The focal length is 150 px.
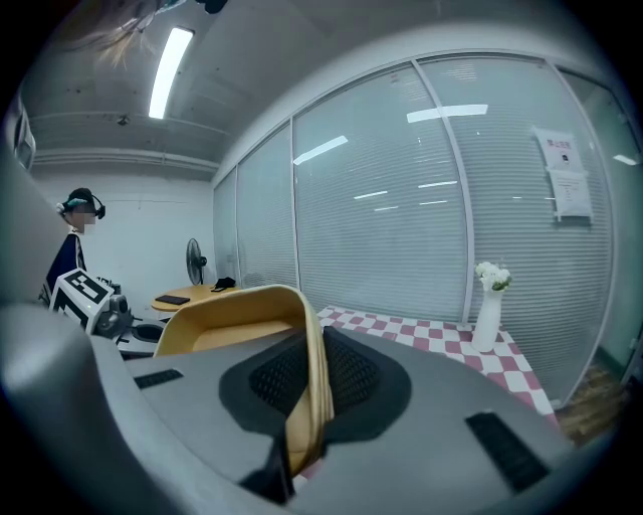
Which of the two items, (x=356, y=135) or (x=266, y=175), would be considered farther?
(x=266, y=175)

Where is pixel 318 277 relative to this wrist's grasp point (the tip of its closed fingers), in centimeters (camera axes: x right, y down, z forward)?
(-1.7, 11.6, 96.6)

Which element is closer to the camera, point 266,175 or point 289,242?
point 289,242

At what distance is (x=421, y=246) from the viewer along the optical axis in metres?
0.679

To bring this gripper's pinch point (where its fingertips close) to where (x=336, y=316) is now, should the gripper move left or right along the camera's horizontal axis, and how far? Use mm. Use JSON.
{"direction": "right", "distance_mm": 86}

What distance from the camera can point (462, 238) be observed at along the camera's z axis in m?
0.556

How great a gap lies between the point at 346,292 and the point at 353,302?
0.078 meters

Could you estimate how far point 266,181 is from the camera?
4.487ft

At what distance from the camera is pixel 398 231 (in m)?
0.743

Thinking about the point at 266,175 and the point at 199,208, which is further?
the point at 199,208

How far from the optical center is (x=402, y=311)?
74.5cm

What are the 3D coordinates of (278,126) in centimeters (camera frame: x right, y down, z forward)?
(-43.2, -126.0, 120.8)

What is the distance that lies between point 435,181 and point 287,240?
3.554 feet

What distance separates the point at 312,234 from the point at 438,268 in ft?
2.632

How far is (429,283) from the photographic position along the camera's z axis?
0.661 m

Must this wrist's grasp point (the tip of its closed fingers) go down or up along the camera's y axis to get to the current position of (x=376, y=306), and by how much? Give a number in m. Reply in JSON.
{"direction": "down", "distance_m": 0.258}

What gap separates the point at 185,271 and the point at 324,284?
2.545 metres

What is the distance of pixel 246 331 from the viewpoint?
13.9 cm

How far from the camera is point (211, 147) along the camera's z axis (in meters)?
2.250

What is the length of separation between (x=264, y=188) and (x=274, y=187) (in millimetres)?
171

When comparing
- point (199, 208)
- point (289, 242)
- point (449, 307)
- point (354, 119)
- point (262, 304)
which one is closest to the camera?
point (262, 304)

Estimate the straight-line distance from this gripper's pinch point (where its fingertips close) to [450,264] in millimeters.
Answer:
792

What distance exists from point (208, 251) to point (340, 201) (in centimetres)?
262.2

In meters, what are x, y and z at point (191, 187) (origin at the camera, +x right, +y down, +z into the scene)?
(-2.418, -1.216, 2.144)

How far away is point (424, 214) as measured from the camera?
0.657m

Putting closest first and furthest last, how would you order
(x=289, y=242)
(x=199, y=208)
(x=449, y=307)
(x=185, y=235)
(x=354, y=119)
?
1. (x=449, y=307)
2. (x=354, y=119)
3. (x=289, y=242)
4. (x=185, y=235)
5. (x=199, y=208)

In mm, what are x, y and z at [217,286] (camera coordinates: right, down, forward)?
(-1222, 382, 1539)
